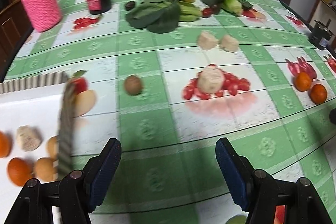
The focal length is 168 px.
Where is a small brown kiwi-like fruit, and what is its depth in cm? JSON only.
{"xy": [133, 84], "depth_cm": 17.9}
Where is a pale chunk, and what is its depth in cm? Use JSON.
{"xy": [210, 82], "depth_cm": 18.2}
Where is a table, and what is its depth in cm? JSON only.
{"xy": [176, 136], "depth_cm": 16.6}
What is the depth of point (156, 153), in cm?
15.5
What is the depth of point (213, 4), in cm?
31.1
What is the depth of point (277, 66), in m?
0.235
